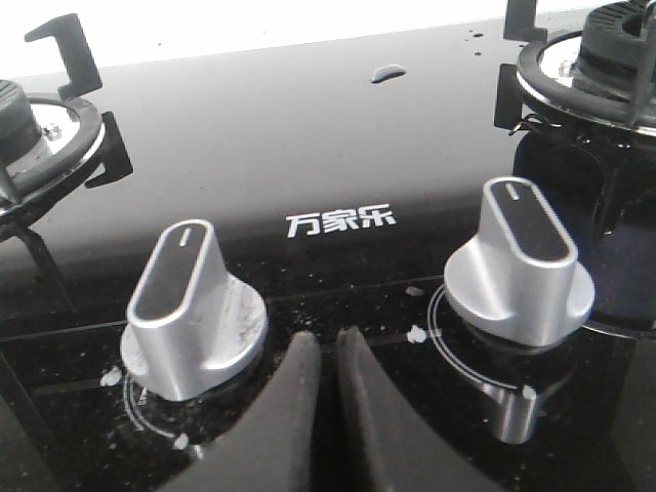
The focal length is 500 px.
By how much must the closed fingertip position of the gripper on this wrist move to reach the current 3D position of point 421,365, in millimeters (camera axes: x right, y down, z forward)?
(29, 9, 38)

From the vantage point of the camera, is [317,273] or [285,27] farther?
[285,27]

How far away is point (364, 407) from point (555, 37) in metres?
0.348

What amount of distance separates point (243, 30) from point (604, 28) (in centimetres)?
34.4

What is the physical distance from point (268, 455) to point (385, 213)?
6.36 inches

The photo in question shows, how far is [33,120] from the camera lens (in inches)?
11.66

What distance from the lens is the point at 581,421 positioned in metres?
0.135

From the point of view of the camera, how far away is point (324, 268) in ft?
0.641

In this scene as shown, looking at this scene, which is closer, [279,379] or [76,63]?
[279,379]

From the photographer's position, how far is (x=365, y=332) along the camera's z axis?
0.547ft

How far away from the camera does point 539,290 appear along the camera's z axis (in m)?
0.130

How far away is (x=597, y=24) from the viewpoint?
28.9 cm

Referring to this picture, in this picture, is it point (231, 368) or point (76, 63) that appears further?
point (76, 63)

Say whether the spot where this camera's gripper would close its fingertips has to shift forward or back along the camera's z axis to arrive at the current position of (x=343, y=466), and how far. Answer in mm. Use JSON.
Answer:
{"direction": "back", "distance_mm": 24}

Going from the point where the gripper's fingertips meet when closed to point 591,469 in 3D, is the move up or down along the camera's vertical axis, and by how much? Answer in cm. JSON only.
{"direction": "down", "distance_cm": 2.7}

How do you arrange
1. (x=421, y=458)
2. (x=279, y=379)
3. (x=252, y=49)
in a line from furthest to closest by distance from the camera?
1. (x=252, y=49)
2. (x=279, y=379)
3. (x=421, y=458)

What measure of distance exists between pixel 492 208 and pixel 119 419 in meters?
0.126

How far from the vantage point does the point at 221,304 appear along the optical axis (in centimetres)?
14.8

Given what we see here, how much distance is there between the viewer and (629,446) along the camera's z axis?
0.420ft

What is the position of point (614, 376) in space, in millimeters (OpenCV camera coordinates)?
(81, 43, 145)

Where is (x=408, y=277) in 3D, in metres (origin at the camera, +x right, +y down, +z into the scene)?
(0.029, 0.019, 0.186)

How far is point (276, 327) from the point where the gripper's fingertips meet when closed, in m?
0.059

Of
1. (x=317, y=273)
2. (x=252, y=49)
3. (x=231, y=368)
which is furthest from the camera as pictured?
(x=252, y=49)

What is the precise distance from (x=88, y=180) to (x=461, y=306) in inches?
8.57

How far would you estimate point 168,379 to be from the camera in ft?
0.433

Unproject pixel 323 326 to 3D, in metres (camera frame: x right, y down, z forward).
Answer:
(-0.002, 0.034, 0.171)

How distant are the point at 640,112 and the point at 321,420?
0.751ft
